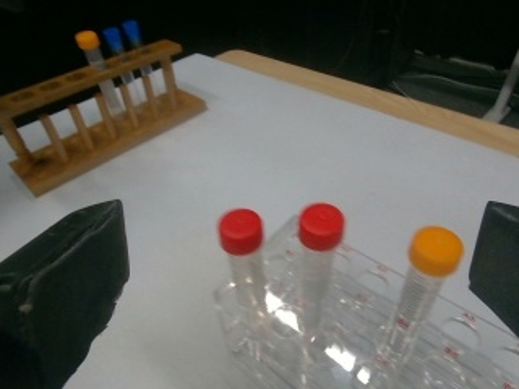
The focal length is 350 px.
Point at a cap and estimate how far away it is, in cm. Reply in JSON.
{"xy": [435, 252], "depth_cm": 14.8}
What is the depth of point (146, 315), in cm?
26.5
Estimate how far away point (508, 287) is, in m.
0.077
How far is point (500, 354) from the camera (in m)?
0.165
